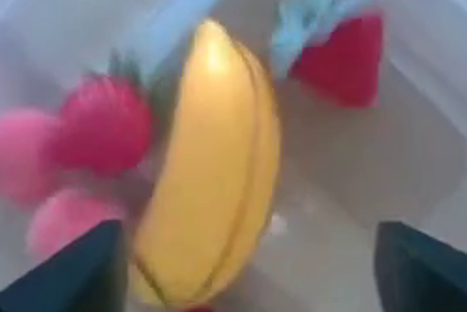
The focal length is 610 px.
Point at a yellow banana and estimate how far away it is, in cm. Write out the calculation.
Pixel: (210, 164)
Edges: (175, 306), (253, 55)
Span in the image = √((253 - 175)² + (306 - 55)²) = 263 px
True span ≈ 8.6 cm
Depth = focal length × true span / span in the image = 610 × 8.6 / 263 = 19.9 cm
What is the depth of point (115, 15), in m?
0.229
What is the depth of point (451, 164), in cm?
20.3
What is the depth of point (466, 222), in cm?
20.3
